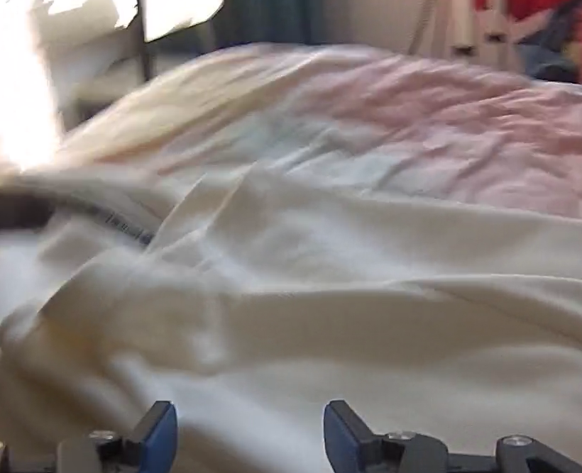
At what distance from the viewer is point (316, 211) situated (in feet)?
1.20

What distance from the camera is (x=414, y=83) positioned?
59.9 cm

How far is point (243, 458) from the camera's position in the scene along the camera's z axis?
19.0cm

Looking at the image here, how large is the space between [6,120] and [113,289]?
1.20 m

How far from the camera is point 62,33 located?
4.245ft

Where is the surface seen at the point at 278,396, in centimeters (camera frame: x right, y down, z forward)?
(-0.5, 7.1, 23.0)

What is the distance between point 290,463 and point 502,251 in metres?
0.19

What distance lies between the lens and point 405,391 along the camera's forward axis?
227 mm

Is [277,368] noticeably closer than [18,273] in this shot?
Yes

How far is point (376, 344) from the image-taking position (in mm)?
244

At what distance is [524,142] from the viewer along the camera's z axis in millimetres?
502

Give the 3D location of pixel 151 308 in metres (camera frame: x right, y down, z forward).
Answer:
(-0.070, 0.036, 0.258)

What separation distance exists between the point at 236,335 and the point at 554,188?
1.087 feet

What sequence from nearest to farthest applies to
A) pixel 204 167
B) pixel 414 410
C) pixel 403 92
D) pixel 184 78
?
pixel 414 410 → pixel 204 167 → pixel 403 92 → pixel 184 78

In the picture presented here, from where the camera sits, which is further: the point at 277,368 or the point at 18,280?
the point at 18,280

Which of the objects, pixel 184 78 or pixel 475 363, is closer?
pixel 475 363

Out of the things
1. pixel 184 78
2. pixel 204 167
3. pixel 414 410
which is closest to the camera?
pixel 414 410

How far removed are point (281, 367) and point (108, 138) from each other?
1.371 ft

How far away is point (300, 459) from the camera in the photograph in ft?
0.63

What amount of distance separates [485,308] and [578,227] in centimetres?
12.0

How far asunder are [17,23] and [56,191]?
104.3 cm

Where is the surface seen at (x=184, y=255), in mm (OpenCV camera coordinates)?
(-67, 12, 329)

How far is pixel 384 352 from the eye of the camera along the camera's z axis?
0.792 feet
